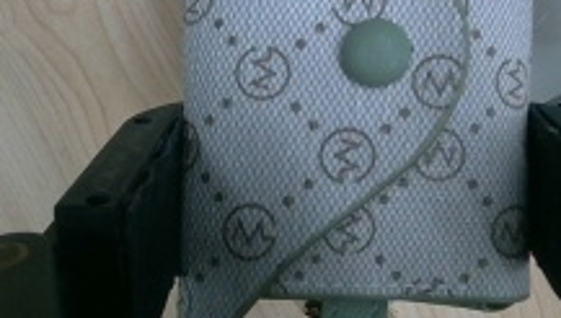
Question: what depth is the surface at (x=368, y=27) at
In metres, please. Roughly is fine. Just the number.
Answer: 0.08

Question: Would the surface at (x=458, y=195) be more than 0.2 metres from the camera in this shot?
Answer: No.

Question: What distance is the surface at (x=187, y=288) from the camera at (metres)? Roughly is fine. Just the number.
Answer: 0.09

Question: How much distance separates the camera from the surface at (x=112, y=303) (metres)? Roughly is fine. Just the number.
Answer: 0.07

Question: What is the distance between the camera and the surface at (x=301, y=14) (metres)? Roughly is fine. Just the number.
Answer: 0.08

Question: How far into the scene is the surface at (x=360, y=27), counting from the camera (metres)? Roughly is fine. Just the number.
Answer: 0.08

